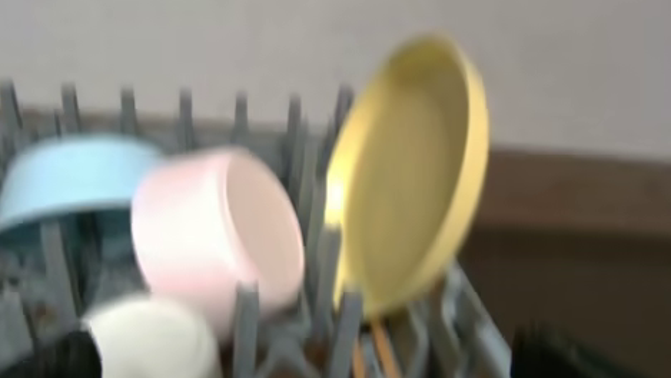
**Which is closer to where the photo was taken from, pixel (112,165) or pixel (414,225)?**
Pixel (112,165).

**For this image, determine the depth of pixel (32,176). (in mm)**
243 mm.

**Locate the plate with one point. It may not be in the frame, in which case answer not visible.**
(405,175)

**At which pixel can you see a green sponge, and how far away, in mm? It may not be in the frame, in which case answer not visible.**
not visible

